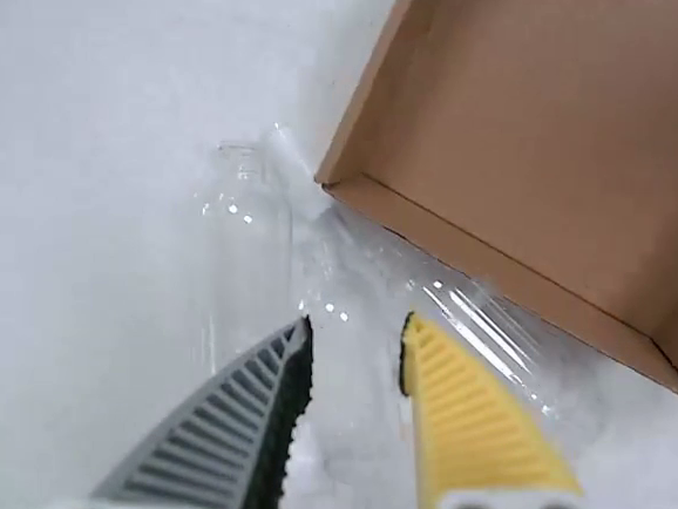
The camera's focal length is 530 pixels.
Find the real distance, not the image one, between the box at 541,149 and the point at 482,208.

~3.3 cm

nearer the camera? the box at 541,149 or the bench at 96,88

the box

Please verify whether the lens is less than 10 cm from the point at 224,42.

no

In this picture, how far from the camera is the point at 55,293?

~28.9 cm

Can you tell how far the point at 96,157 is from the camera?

~26.4 cm

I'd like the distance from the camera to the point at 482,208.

~22.2 cm

